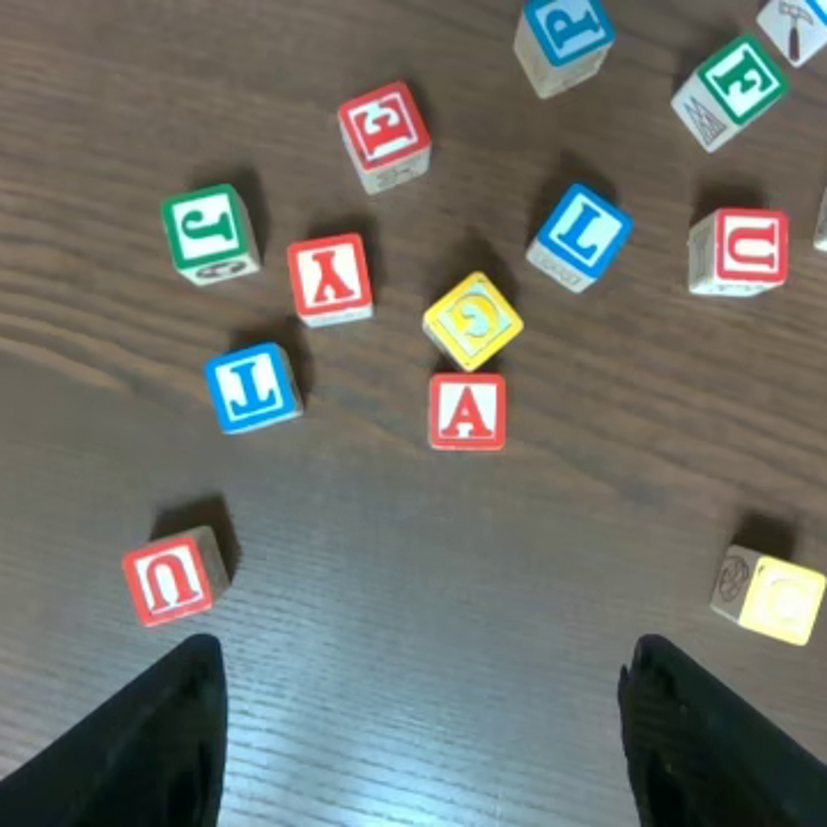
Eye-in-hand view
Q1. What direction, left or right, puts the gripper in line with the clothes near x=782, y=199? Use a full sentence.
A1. I can't see the clothes here.

Q2. gripper to the C-like letter near x=736, y=249: go left or go right? Use a full sentence.
A2. Measured against the claw, the C-like letter near x=736, y=249 lies right.

